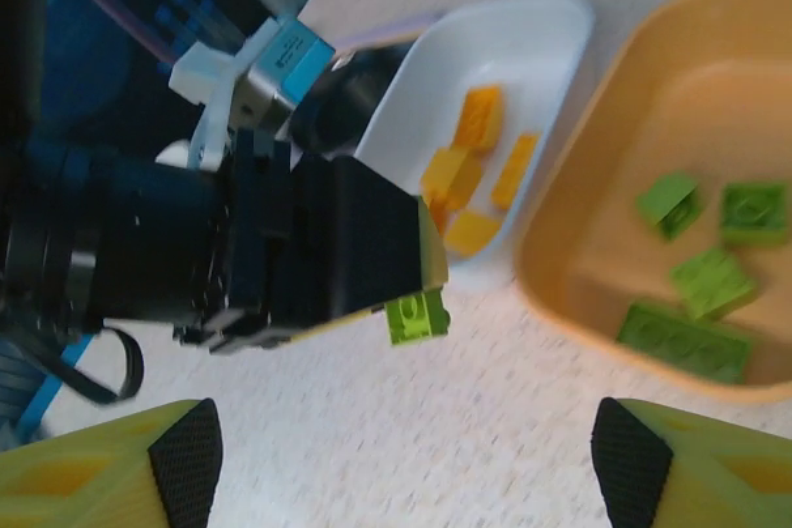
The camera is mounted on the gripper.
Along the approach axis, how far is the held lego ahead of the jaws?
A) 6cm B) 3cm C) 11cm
C
